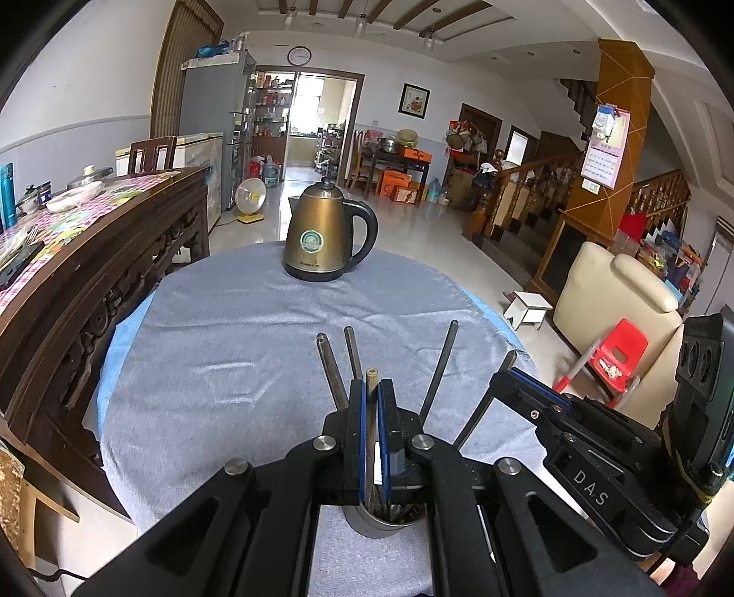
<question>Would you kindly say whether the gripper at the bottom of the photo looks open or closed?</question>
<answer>The gripper looks nearly closed, with its two jaws close together.</answer>
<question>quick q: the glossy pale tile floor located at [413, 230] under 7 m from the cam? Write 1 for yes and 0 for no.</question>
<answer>1</answer>
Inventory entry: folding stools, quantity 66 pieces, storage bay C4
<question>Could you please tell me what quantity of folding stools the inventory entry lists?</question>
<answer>The entry lists 66 pieces.</answer>
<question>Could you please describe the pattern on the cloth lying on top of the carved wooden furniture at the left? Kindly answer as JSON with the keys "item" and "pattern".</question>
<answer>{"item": "cloth", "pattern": "colourful checks"}</answer>
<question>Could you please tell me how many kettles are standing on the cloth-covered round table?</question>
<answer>There is one kettle on the table.</answer>
